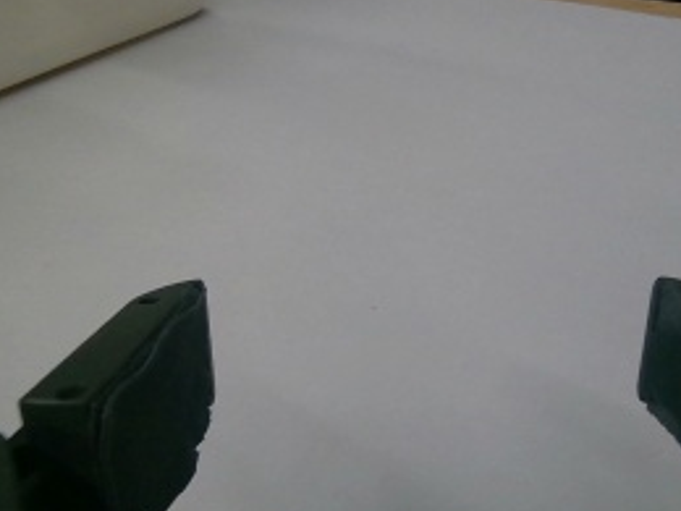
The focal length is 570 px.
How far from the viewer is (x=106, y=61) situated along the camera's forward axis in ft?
1.196

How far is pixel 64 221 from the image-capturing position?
0.233 m

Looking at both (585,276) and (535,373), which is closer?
(535,373)

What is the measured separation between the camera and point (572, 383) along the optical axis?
153 millimetres

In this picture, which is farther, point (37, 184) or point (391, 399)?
point (37, 184)

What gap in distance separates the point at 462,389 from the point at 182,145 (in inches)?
7.19

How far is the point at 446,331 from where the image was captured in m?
0.171

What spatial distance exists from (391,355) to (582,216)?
98 millimetres

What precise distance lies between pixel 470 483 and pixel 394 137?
0.170 meters

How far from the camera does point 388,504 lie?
132mm

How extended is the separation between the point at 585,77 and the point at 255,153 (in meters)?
0.181

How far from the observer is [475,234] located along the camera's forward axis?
0.205 meters

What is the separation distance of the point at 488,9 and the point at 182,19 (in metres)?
0.213

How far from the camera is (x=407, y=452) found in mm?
142

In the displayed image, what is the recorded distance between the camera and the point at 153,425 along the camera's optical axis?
7.6 cm

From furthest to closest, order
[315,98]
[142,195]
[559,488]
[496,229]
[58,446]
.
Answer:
[315,98]
[142,195]
[496,229]
[559,488]
[58,446]

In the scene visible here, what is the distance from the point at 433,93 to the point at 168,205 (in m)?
0.147

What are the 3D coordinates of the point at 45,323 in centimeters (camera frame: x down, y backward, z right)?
(2.2, -18.9, -9.4)

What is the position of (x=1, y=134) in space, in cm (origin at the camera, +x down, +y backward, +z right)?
(-6.0, -29.7, -16.9)

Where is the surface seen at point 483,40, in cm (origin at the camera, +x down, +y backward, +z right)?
(-13.2, -34.8, 8.8)

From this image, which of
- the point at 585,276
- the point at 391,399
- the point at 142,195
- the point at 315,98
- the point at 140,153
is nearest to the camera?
the point at 391,399

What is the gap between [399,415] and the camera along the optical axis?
150mm

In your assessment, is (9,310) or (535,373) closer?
(535,373)
